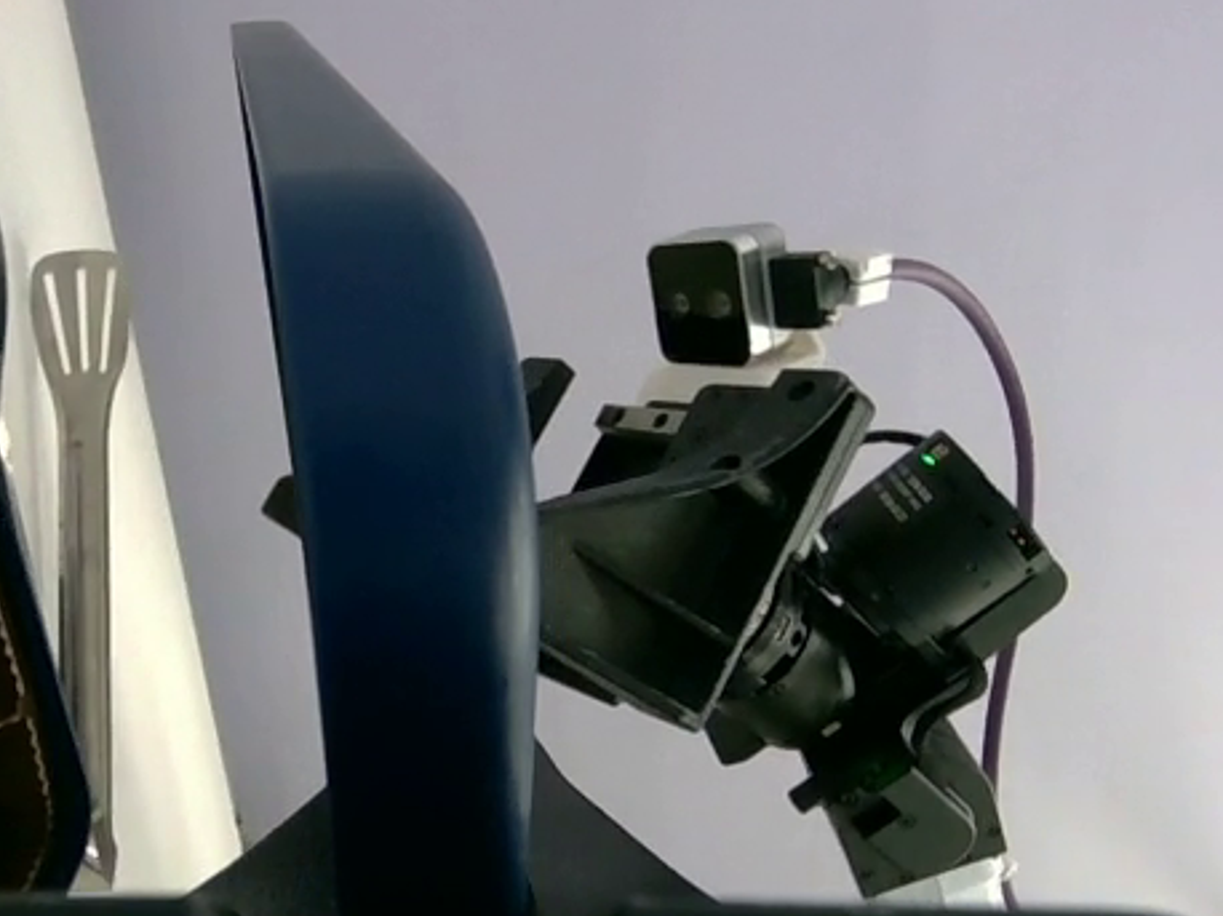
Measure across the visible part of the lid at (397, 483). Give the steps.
Real size ~ 1.4 cm
Opposite edges: (300, 496), (530, 466)
Size in the image = sqrt((530 - 300)**2 + (496 - 466)**2) = 232 px
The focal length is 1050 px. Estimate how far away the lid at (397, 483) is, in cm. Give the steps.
Distance = focal length * real size / size in the image = 1050 * 1.4 / 232 = 6.3 cm
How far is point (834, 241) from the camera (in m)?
0.679
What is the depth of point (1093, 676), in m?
0.814
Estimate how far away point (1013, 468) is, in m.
0.721
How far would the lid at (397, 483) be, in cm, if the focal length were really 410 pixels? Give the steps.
Distance = focal length * real size / size in the image = 410 * 1.4 / 232 = 2.5 cm
